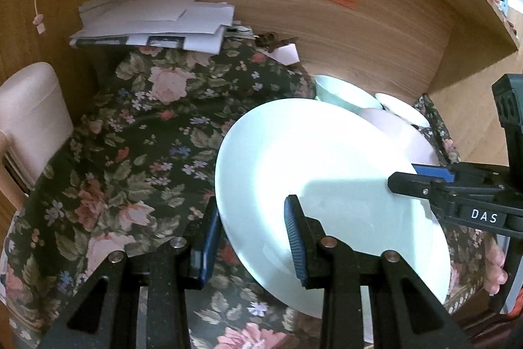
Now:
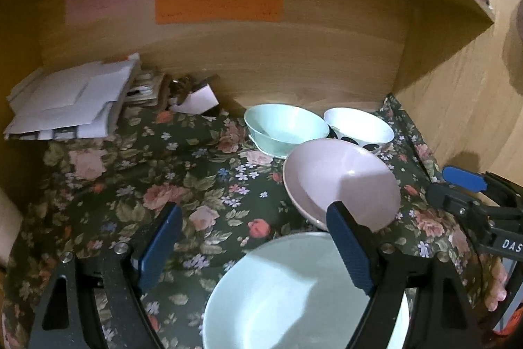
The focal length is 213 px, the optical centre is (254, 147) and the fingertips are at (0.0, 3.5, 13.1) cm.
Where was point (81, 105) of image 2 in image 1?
[188, 22]
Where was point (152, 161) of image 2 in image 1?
[230, 98]
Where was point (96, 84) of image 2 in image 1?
[198, 11]
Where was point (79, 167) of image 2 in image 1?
[157, 86]
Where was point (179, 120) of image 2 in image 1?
[269, 64]
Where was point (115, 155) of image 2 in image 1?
[202, 81]
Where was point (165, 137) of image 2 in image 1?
[255, 76]
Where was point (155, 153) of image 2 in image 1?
[240, 89]
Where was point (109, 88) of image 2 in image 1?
[217, 17]
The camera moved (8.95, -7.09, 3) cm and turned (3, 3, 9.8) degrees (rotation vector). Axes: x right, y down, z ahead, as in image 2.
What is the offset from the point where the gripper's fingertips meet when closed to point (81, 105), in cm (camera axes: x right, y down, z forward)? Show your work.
In image 1: (188, 22)
Lens distortion: too large to triangulate
Depth ≈ 18.5 cm
Right of the camera ≈ -20.2 cm
Down from the camera ≈ -4.9 cm
From the fingertips = (right, down, depth) - fingertips = (-20.2, -4.9, 18.5) - (0.0, 3.5, 13.1) = (-20.2, -8.4, 5.4) cm
Is that point where the fingertips would close? no
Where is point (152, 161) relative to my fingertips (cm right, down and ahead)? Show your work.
In image 1: (230, 98)
Lens distortion: too large to triangulate
Depth ≈ 30.2 cm
Right of the camera ≈ -15.6 cm
Down from the camera ≈ 2.2 cm
From the fingertips = (right, down, depth) - fingertips = (-15.6, 2.2, 30.2) - (0.0, 3.5, 13.1) = (-15.6, -1.3, 17.1) cm
Is that point where the fingertips would close? no
